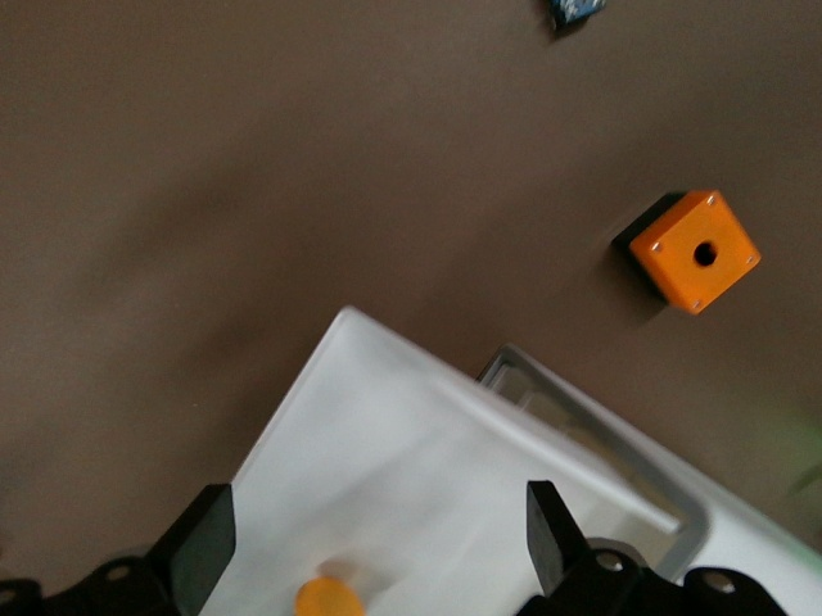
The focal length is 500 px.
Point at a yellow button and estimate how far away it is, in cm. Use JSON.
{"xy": [321, 597], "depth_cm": 25.4}
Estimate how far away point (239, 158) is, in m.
0.42
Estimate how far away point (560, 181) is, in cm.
44.9
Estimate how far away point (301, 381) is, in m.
0.24
